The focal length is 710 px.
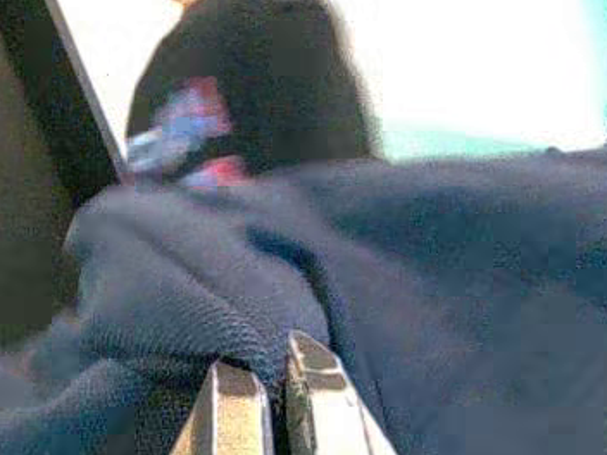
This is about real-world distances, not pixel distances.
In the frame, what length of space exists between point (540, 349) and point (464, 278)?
0.019 meters

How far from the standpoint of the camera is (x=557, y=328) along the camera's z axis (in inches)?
4.75

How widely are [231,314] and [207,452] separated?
0.030 metres

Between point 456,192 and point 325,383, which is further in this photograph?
point 456,192

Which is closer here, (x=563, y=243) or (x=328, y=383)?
(x=328, y=383)

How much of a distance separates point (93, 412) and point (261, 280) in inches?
1.32

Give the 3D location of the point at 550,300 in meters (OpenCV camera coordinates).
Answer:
(0.042, 0.013, 0.124)

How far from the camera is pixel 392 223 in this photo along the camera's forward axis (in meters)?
0.139

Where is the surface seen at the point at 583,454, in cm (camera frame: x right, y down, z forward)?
(3.9, 3.2, 10.3)

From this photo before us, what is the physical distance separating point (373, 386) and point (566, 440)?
2.9 cm

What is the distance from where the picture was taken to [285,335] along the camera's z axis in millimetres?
103

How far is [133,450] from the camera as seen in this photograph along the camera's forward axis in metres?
0.103

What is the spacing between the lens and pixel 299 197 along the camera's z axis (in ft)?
0.490

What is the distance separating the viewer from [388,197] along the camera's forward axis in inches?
5.59

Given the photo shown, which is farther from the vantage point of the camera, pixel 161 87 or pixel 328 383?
pixel 161 87

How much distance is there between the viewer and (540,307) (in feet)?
0.406

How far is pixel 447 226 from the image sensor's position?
0.445ft
